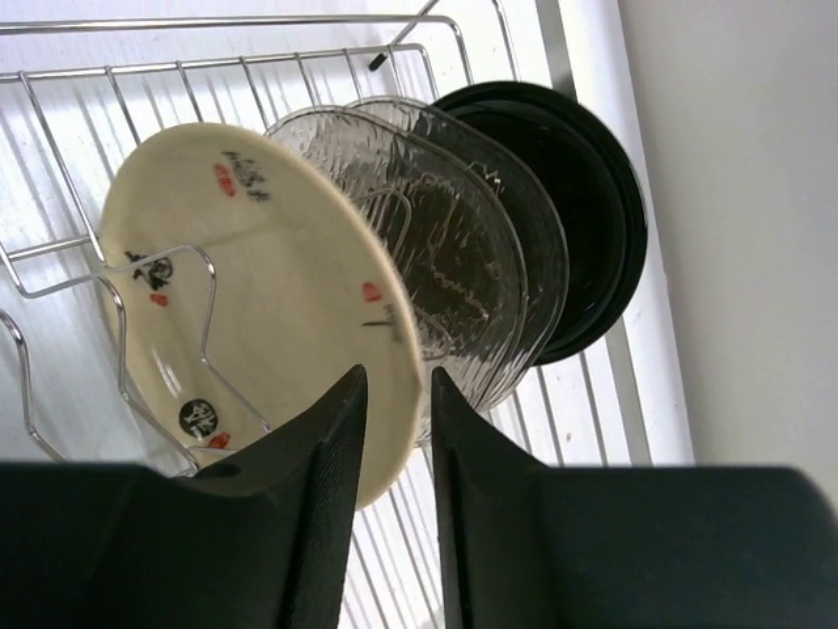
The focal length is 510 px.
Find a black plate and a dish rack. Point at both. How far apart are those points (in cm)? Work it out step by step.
Black plate: pixel (571, 151), depth: about 23.9 cm
Dish rack: pixel (56, 180), depth: about 21.8 cm
Difference in the image plane: about 22.8 cm
Depth difference = 23.9 - 21.8 = 2.1 cm
Straight-line distance = sqrt(difference in the image plane^2 + depth difference^2) = sqrt(22.8^2 + 2.1^2) = 22.9 cm
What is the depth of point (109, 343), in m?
0.230
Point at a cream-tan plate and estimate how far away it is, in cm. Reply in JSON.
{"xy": [312, 304], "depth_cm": 16.2}
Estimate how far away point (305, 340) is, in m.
0.169
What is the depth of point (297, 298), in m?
0.165
